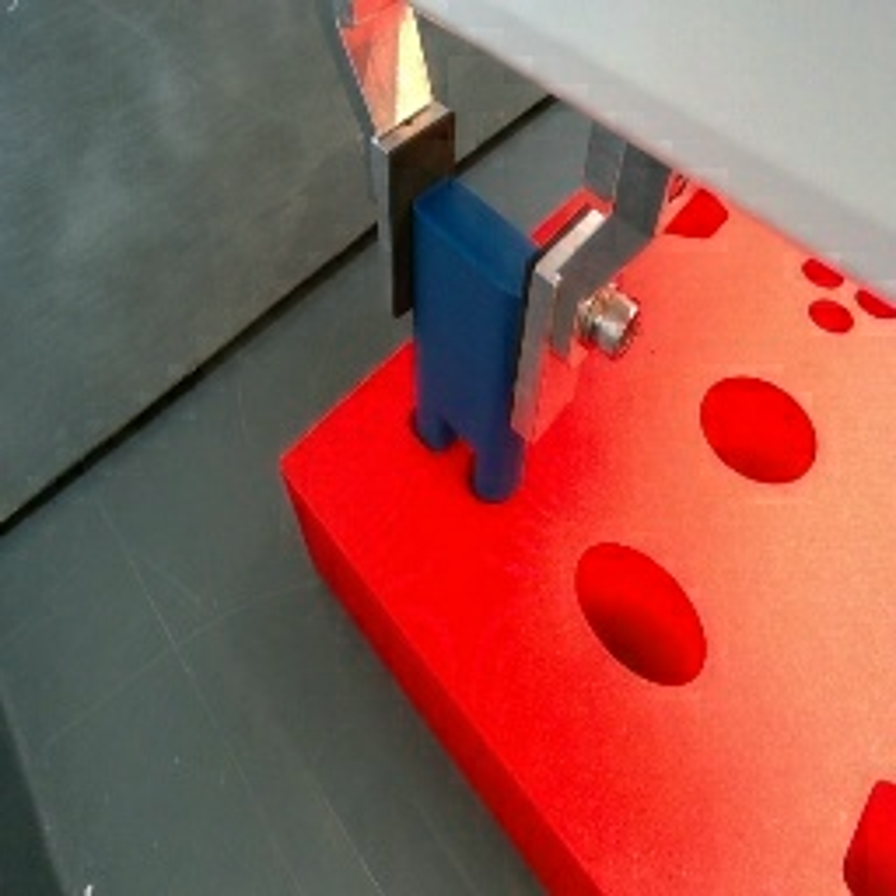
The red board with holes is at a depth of sixteen centimetres.
